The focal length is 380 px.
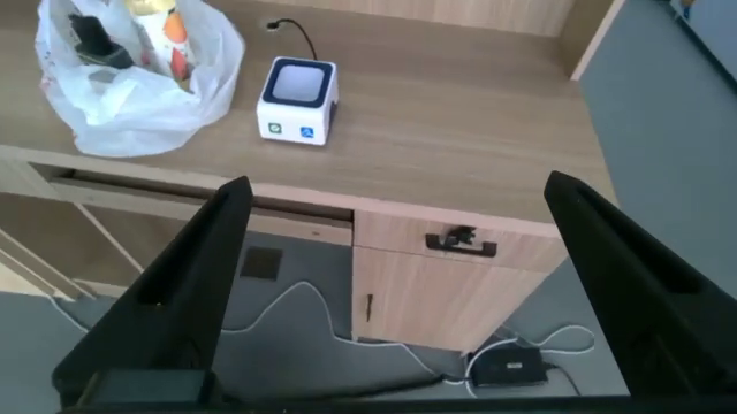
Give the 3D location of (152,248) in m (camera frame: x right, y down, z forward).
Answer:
(-0.511, 0.106, 0.886)

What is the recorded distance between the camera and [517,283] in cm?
67.2

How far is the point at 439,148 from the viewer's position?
1.822 feet

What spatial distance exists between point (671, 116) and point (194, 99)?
1971mm

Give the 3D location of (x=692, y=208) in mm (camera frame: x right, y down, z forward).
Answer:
(1205, 17, 1382)

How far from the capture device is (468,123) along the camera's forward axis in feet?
1.94

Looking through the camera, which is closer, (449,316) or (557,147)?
(557,147)

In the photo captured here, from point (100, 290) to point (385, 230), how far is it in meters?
0.89

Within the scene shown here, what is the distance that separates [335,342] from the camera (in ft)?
3.31

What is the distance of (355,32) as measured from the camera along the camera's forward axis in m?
0.72

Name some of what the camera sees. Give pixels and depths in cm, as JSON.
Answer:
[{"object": "scanner", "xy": [297, 101], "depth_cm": 51.0}]

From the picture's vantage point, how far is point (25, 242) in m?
0.85

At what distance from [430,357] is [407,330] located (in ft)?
0.52

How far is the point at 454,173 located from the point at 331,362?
68.2 cm

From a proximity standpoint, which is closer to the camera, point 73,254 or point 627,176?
point 73,254

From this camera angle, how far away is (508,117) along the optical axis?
604 millimetres

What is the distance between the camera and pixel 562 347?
1.06 m

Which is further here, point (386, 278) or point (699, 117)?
point (699, 117)
